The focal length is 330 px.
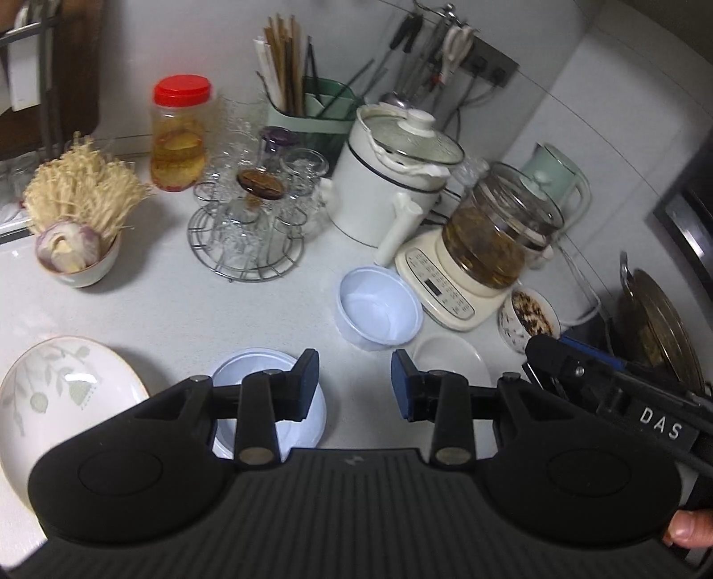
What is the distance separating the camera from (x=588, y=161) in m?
0.75

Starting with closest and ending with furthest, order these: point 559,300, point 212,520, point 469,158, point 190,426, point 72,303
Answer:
1. point 212,520
2. point 190,426
3. point 72,303
4. point 559,300
5. point 469,158

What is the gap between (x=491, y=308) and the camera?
50.6 centimetres

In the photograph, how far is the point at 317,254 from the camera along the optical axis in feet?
1.61

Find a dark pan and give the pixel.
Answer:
[655, 321]

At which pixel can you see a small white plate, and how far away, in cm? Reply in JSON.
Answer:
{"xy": [450, 361], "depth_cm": 42.8}

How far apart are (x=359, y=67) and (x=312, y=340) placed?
1.625ft

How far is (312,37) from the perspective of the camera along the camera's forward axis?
1.478 ft

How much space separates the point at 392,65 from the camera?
52.6cm

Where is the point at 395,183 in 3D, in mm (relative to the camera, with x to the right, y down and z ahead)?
(55, -131, 443)

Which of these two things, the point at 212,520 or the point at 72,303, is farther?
the point at 72,303

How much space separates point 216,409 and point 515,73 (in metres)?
0.95

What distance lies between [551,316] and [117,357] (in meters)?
0.63

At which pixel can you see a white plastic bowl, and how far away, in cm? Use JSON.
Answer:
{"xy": [379, 307], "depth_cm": 46.7}

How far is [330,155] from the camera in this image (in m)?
0.56

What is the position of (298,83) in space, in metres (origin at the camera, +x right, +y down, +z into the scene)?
(-0.088, -0.301, 0.448)

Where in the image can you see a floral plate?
(67,392)

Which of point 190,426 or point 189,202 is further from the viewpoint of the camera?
point 189,202

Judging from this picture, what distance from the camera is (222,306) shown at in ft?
1.24

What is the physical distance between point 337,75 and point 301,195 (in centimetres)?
30.2

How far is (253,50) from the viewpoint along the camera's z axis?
0.42m
